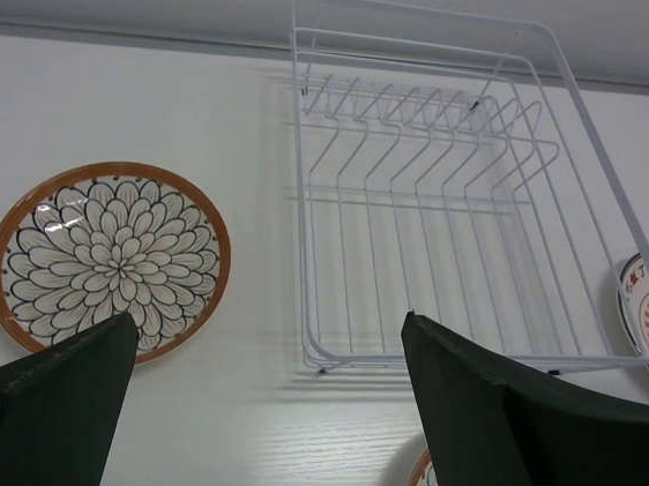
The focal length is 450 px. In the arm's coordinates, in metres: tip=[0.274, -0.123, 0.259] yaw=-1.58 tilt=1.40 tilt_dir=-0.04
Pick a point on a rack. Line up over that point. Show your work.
Rack: at (450, 208)
Spot straight below the gripper: (221, 448)
Offset right in the picture ~ 0.248 m
Offset up in the picture ~ 0.265 m
Picture right, in the arm's axes = (cos(yaw), sin(yaw)) = (cos(-1.58), sin(-1.58)) = (-0.009, -1.000)
Picture up, in the arm's axes = (-sin(yaw), cos(yaw)) = (1.000, -0.009)
Move = offset right * picture right + offset up * picture up = 0.248 * (-0.009, -1.000) + 0.265 * (1.000, -0.009) = (0.263, -0.250) m
Target = tip + move = (0.274, -0.123) + (0.263, -0.250) = (0.537, -0.373) m
Length of the move = sqrt(0.263**2 + (-0.250)**2) = 0.363 m
Lined up before the move (within 0.02 m)? 0.363 >= 0.02, so no
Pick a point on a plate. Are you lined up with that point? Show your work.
Plate: at (114, 237)
Spot straight below the gripper: (221, 448)
Offset right in the picture ~ -0.114 m
Offset up in the picture ~ 0.187 m
Picture right, in the arm's axes = (cos(yaw), sin(yaw)) = (cos(-1.58), sin(-1.58)) = (-0.009, -1.000)
Picture up, in the arm's axes = (-sin(yaw), cos(yaw)) = (1.000, -0.009)
Move = offset right * picture right + offset up * picture up = -0.114 * (-0.009, -1.000) + 0.187 * (1.000, -0.009) = (0.188, 0.112) m
Target = tip + move = (0.274, -0.123) + (0.188, 0.112) = (0.462, -0.011) m
Length of the move = sqrt(0.188**2 + 0.112**2) = 0.219 m
Lined up (within 0.02 m)? 0.219 >= 0.02, so no
